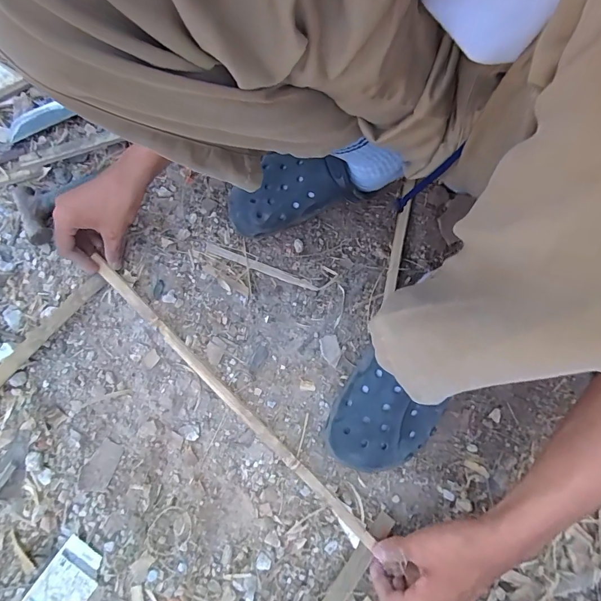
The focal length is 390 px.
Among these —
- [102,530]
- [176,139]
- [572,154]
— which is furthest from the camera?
[102,530]

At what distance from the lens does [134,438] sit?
48.5cm

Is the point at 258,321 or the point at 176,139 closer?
the point at 176,139

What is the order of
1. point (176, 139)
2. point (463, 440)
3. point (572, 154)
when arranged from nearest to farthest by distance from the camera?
point (572, 154) → point (176, 139) → point (463, 440)

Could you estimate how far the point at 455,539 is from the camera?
0.42 metres

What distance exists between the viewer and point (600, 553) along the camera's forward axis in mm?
500

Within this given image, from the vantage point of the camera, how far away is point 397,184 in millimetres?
577

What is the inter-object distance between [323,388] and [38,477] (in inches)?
14.29

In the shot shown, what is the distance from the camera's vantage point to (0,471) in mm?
451

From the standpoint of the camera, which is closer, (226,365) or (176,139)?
(176,139)

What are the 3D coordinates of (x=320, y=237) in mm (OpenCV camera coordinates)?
(27, -94, 570)

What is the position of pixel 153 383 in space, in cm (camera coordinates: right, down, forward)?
(-19.5, 10.7, 50.4)

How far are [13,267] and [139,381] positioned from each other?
0.797ft

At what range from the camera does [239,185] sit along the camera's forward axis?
1.247 feet

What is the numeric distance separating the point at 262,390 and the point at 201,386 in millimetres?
80

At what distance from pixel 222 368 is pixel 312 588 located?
0.27 meters

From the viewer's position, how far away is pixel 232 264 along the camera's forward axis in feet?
1.78

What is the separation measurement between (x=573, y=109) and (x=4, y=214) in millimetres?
658

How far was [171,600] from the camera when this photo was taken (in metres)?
0.46

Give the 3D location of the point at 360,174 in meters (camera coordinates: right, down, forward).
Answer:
(0.074, -0.161, 0.489)

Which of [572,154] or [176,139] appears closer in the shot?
[572,154]

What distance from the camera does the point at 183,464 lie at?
1.614 ft

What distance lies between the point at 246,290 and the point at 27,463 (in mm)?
335
